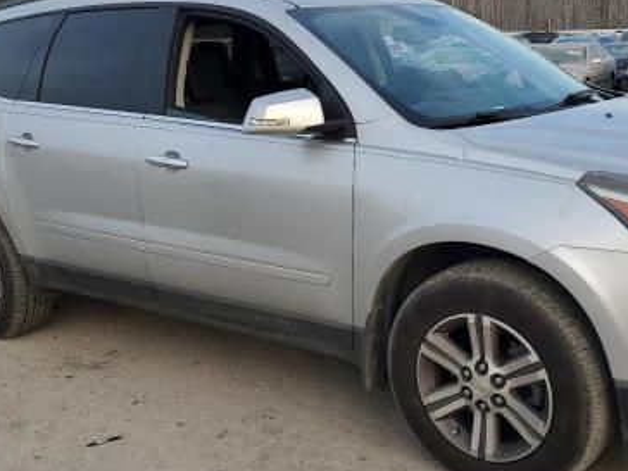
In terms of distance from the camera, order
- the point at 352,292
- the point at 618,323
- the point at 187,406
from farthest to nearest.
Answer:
the point at 187,406, the point at 352,292, the point at 618,323

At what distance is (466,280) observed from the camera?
3.29 m

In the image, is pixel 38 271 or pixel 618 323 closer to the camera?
pixel 618 323

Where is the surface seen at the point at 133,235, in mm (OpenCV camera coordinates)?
(-820, 0, 4447)

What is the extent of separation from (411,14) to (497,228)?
5.41ft

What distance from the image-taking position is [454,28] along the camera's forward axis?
14.9 feet

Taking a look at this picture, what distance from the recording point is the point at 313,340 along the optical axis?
12.8ft

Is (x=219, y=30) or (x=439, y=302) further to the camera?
(x=219, y=30)

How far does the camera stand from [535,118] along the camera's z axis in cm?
376

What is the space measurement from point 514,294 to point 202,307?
1.64 metres

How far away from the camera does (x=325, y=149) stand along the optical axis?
370 cm

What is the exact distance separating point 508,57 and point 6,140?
2.57 metres

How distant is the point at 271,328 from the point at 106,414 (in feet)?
2.92

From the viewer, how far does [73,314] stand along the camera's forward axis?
231 inches

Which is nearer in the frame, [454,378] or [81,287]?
[454,378]

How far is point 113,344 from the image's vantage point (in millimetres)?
5314

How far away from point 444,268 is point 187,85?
154 cm

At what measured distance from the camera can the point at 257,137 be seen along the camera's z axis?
393cm

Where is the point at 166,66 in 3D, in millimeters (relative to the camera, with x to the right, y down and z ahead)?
(-664, -766, 4398)

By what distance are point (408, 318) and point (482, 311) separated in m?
0.32

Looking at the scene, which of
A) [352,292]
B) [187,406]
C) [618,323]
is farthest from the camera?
[187,406]

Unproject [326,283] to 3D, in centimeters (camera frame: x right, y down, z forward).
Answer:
(5, 19, 376)

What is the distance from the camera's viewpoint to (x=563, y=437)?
313cm
